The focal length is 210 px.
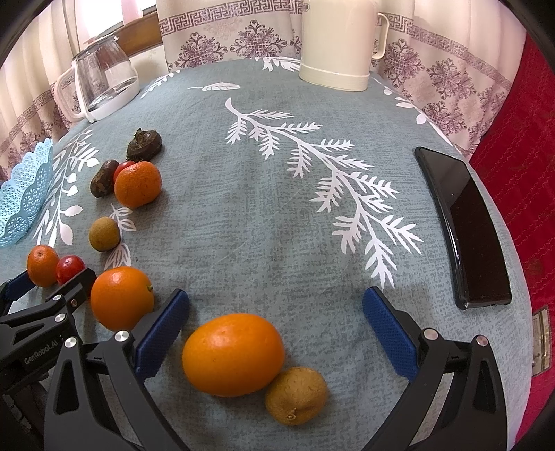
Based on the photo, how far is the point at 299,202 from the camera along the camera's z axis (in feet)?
0.476

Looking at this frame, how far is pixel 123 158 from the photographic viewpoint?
0.195 meters

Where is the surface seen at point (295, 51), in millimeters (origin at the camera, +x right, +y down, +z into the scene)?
(51, -450, 404)

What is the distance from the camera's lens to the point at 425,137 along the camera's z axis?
19.9 cm

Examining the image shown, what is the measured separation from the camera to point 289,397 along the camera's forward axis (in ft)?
0.214

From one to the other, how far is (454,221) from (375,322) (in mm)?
113

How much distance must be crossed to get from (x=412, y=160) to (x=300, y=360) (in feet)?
0.661

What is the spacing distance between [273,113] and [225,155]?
0.087 meters

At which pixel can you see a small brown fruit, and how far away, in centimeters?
[296, 395], 6.6 centimeters

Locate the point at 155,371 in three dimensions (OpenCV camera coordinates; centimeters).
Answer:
(-4.9, 5.8, 6.2)

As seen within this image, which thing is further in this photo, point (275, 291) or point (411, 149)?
point (411, 149)

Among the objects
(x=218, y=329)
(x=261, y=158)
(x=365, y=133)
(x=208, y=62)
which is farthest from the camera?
(x=208, y=62)

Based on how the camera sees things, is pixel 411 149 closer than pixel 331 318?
No

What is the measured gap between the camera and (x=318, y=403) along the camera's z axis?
0.215ft

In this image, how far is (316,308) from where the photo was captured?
4.19 inches

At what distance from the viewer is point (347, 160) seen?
0.566ft

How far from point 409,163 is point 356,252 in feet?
0.405

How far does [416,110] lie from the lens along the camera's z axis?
23.5 centimetres
